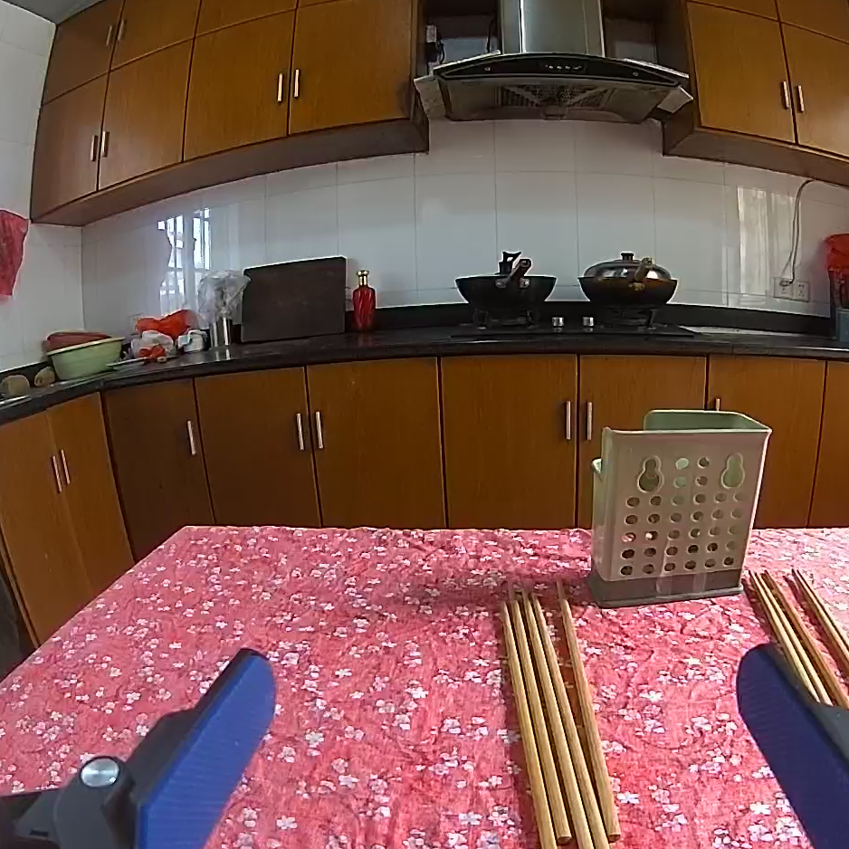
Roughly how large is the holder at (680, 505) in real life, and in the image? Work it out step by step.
Actual size ≈ 15.8 cm
Edges: (677, 600), (683, 410)
Size in pixels = sqrt((683 - 677)^2 + (600 - 410)^2) = 190 px
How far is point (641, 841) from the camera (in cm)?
22.3
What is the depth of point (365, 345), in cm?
152.4
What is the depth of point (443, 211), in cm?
185.7
